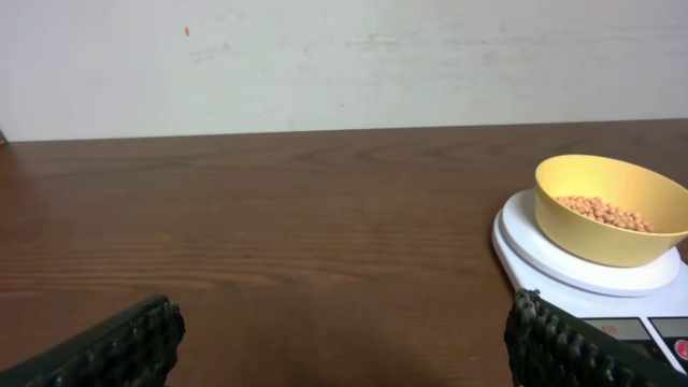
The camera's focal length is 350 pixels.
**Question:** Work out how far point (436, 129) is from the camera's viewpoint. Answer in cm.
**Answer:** 60.3 centimetres

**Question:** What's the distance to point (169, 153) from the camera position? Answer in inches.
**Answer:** 21.3 inches

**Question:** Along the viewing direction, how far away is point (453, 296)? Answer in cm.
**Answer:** 29.8 centimetres

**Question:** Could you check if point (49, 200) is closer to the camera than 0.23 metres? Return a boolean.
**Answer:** false

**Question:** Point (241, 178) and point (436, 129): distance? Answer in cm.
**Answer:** 33.8 centimetres

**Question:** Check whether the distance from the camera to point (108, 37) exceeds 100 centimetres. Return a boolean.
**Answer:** false

